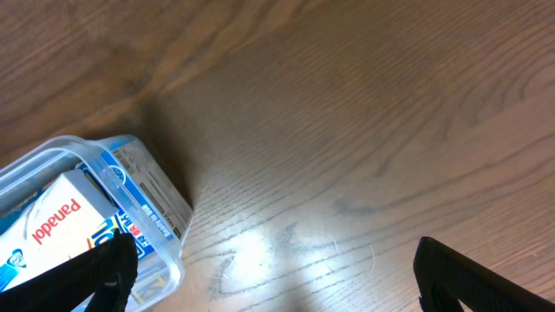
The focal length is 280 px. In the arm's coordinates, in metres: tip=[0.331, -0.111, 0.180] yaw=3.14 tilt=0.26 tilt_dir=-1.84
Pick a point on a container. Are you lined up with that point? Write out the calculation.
Container: pixel (118, 164)
Where the gripper would land: (262, 155)
Error right in the picture ≈ -0.106 m
Error up in the picture ≈ 0.008 m, after correcting for the viewing angle (in raw pixels, the point is below the landing spot)
Picture right, in the arm's axes = (cos(yaw), sin(yaw)) = (cos(3.14), sin(3.14)) = (-1.000, 0.002)
Picture up, in the arm's axes = (-sin(yaw), cos(yaw)) = (-0.002, -1.000)
Move = error right × picture right + error up × picture up = -0.106 × (-1.000, 0.002) + 0.008 × (-0.002, -1.000) = (0.106, -0.008) m
New position = tip + move = (0.331, -0.111) + (0.106, -0.008) = (0.437, -0.119) m
Distance to move = √(0.106² + (-0.008)²) = 0.106 m
Lined up (within 0.02 m)? 0.106 ≥ 0.02, so no
